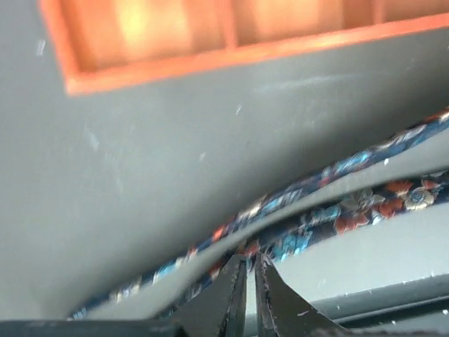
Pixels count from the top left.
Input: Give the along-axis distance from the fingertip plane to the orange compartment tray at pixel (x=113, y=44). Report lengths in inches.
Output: 5.5
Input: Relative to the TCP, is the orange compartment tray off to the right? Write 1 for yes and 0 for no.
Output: 0
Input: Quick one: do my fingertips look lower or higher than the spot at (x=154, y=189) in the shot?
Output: lower
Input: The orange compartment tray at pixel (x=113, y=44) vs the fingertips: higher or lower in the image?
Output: higher
